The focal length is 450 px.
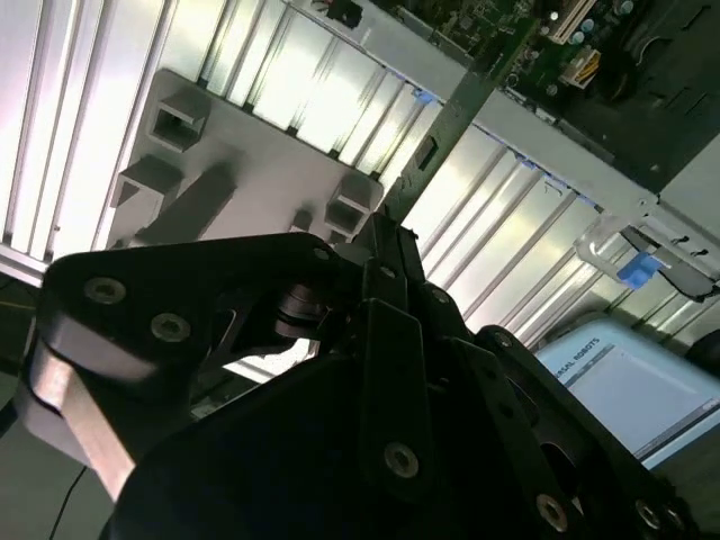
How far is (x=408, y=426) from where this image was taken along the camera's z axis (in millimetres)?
72

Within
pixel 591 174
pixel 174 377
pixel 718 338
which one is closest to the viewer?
pixel 174 377

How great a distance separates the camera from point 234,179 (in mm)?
387

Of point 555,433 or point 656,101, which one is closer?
point 555,433

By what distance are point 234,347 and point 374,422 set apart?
0.046 meters

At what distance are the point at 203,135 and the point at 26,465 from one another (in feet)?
5.469

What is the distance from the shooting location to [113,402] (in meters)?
0.069

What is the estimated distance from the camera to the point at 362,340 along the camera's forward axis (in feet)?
0.296

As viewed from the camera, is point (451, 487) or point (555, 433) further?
point (555, 433)

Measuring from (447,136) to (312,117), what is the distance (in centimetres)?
22.5

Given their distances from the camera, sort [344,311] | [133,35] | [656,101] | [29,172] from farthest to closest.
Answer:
[29,172]
[133,35]
[656,101]
[344,311]

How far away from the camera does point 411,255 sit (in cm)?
15.2

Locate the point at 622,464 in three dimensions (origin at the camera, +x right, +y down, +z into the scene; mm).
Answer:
(55, 41, 92)

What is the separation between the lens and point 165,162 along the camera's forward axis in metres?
0.380

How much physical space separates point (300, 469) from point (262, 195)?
351mm

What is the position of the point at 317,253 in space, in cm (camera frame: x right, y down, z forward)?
(-1.1, -0.3, 12.1)

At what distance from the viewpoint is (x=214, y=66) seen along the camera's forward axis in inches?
13.66

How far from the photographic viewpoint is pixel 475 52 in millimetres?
318

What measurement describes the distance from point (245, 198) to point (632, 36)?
316 mm

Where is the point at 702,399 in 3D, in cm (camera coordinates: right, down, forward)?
(36.9, 14.3, 47.2)

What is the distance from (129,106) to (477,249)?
0.328 meters

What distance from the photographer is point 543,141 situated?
198 millimetres

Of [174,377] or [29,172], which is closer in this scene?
[174,377]
